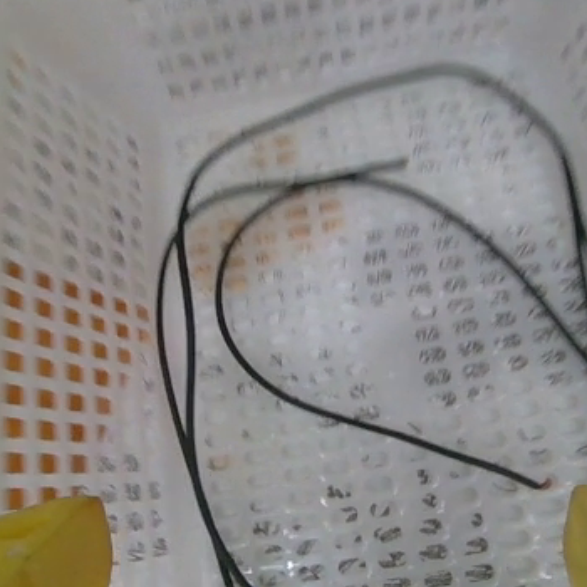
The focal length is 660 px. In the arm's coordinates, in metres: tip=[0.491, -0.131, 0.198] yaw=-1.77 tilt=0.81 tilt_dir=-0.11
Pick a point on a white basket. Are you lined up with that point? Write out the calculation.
White basket: at (2, 267)
Going straight down, the gripper lands at: (378, 524)
Offset right in the image ≈ -0.113 m
Offset up in the image ≈ 0.078 m
Image right, in the arm's axes = (cos(yaw), sin(yaw)) = (cos(-1.77), sin(-1.77)) = (-0.198, -0.980)
Image up, in the arm's axes = (-sin(yaw), cos(yaw)) = (0.980, -0.198)
Move = offset right × image right + offset up × image up = -0.113 × (-0.198, -0.980) + 0.078 × (0.980, -0.198) = (0.099, 0.095) m
New position = tip + move = (0.491, -0.131) + (0.099, 0.095) = (0.590, -0.036) m
Length of the move = √(0.099² + 0.095²) = 0.137 m
Lined up (within 0.02 m)? 0.137 ≥ 0.02, so no
